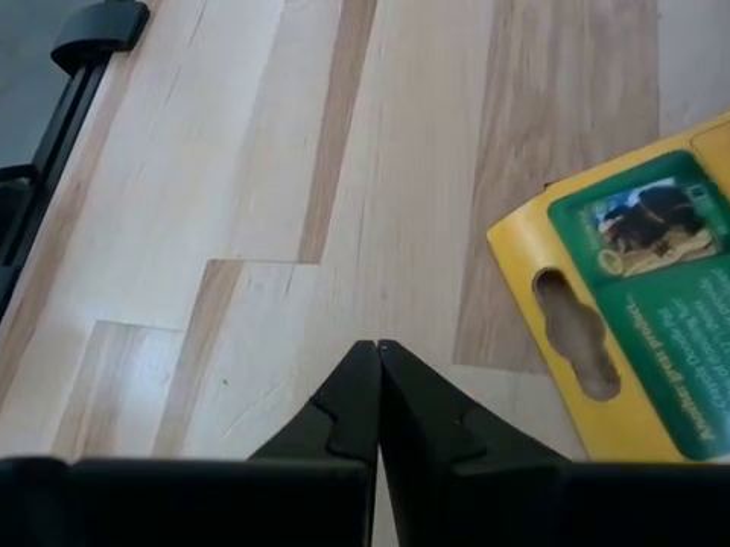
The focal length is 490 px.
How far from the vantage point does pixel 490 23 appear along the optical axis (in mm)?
165

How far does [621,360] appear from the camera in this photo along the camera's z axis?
0.108 metres

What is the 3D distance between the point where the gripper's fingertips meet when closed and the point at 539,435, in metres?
0.041

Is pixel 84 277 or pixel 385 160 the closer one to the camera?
pixel 385 160

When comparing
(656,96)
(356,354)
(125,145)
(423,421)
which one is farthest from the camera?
(125,145)

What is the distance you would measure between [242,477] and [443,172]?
0.421 feet

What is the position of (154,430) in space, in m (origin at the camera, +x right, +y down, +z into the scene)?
(-0.066, 0.049, 0.149)

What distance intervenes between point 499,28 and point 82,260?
0.176 meters

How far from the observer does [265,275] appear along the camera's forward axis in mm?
157

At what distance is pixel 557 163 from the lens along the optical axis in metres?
0.138

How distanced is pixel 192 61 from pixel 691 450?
0.730ft

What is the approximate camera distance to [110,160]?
0.208m

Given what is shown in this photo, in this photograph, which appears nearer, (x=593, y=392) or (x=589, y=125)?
(x=593, y=392)

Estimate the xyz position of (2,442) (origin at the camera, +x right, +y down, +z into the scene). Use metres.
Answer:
(-0.132, 0.062, 0.168)

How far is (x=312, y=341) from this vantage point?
14.3 centimetres

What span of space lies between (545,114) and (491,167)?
2.2 cm

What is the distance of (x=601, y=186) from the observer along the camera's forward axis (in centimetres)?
12.3

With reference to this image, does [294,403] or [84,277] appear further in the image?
[84,277]

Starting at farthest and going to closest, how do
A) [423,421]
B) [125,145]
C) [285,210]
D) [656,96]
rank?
[125,145], [285,210], [656,96], [423,421]

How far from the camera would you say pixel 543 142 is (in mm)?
142

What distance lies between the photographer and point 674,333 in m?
0.106

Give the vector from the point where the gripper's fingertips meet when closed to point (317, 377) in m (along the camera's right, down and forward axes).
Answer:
(-0.016, 0.010, 0.028)

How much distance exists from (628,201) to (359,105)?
9.2cm

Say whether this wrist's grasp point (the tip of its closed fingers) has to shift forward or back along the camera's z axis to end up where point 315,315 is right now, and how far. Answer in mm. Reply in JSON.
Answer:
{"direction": "forward", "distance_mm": 36}

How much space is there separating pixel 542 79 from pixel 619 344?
84 mm

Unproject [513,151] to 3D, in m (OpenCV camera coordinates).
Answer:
(0.042, -0.035, 0.144)

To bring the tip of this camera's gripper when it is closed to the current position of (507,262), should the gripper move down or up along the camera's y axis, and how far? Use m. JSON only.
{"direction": "up", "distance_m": 0.022}
